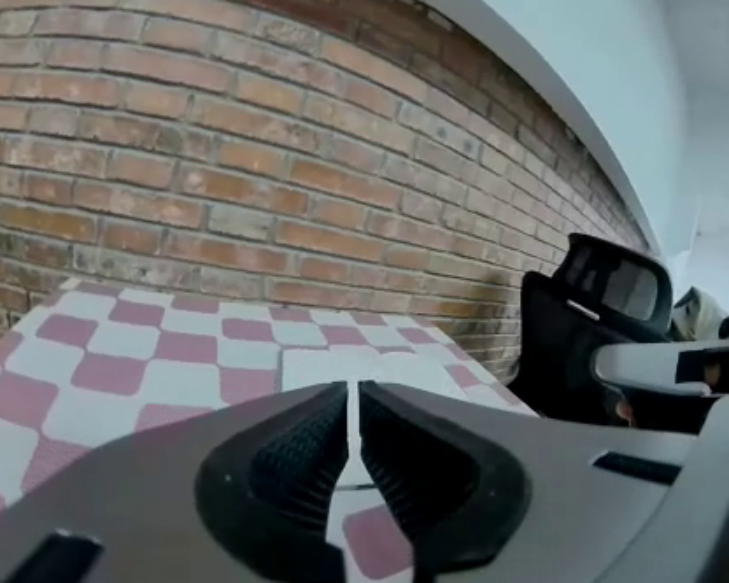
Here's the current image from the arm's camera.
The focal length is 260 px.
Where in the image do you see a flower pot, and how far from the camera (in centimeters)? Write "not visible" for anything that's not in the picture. not visible
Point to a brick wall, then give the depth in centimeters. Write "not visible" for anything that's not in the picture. x=146, y=135, 29.6 centimetres
